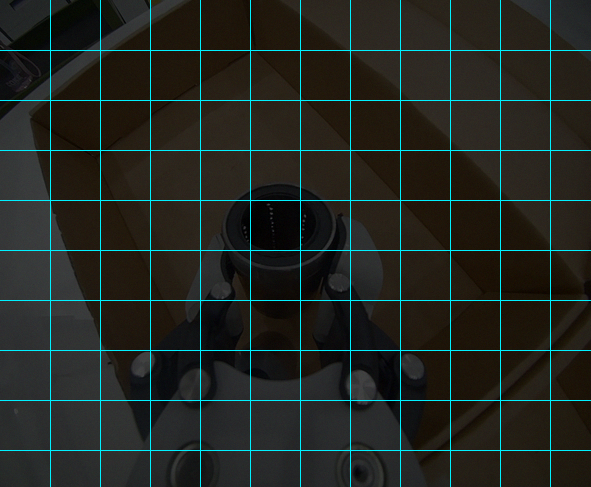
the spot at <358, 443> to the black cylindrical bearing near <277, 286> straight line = 6.2 cm
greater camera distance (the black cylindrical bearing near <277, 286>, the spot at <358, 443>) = The black cylindrical bearing near <277, 286>
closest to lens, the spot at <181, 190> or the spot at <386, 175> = The spot at <386, 175>
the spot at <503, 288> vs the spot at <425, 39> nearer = The spot at <503, 288>
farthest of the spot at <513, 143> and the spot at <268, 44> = The spot at <268, 44>
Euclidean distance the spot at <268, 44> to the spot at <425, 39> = 13.6 cm
